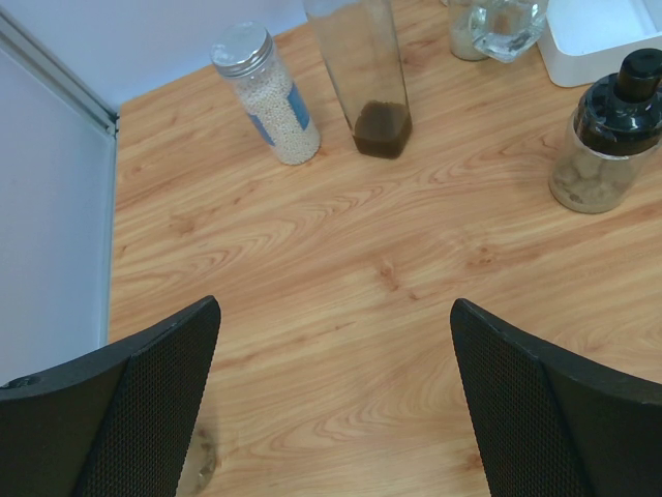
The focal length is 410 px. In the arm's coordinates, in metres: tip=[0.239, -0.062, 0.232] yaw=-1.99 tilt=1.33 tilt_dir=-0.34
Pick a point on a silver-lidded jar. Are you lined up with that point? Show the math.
Silver-lidded jar: pixel (265, 95)
Going straight down, the gripper lands at: (415, 387)
Error right in the image ≈ -0.107 m
Error up in the image ≈ 0.257 m
Image right, in the arm's axes = (cos(yaw), sin(yaw)) = (cos(-1.99), sin(-1.99)) = (-0.407, -0.913)
Image up, in the arm's axes = (-sin(yaw), cos(yaw)) = (0.913, -0.407)
Move = error right × image right + error up × image up = -0.107 × (-0.407, -0.913) + 0.257 × (0.913, -0.407) = (0.278, -0.007) m
Goal = tip + move = (0.239, -0.062) + (0.278, -0.007) = (0.517, -0.069) m
Distance to move = √(0.278² + (-0.007)²) = 0.278 m
Lined up (within 0.02 m)? 0.278 ≥ 0.02, so no
